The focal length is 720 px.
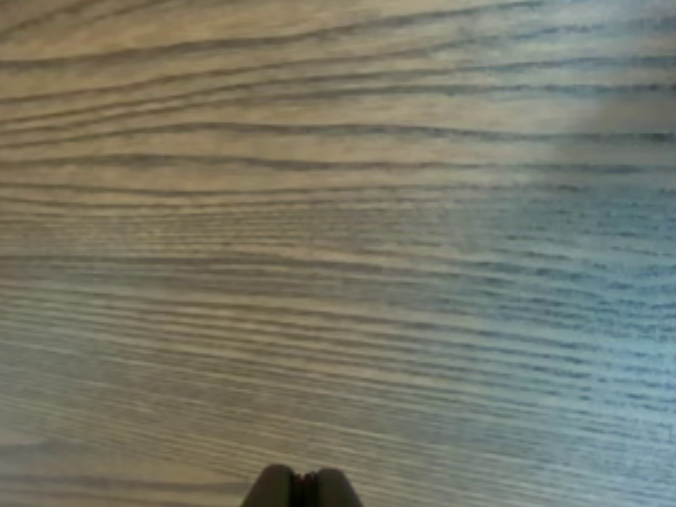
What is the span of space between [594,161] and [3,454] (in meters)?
0.30

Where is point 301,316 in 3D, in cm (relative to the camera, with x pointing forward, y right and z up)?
(21.1, -1.1, -1.8)

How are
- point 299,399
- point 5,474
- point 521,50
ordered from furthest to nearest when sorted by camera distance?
1. point 5,474
2. point 299,399
3. point 521,50

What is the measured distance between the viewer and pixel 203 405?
250mm

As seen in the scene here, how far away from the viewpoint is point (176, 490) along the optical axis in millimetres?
281

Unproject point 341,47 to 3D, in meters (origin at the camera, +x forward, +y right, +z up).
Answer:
(0.168, 0.001, 0.048)

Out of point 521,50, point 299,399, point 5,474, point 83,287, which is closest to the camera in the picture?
point 521,50

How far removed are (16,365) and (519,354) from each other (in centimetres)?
21.2

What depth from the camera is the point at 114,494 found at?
1.003 ft

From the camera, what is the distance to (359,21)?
163mm

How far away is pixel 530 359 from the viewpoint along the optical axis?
184 mm

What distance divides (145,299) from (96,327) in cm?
3.2

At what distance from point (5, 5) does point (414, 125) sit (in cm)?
13.1

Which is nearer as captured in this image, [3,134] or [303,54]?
[303,54]

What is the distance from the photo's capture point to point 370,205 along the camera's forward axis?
0.18 m

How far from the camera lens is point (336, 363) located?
213 millimetres

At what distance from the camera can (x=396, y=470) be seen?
0.22 meters

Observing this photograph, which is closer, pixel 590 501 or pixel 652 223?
pixel 652 223

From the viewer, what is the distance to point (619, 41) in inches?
5.60

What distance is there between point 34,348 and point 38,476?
0.08 m

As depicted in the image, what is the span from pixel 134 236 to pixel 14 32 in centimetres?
7.1

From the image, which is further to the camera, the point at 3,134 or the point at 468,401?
the point at 3,134

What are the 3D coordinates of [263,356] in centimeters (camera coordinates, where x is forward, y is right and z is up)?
(22.6, -2.4, -3.2)
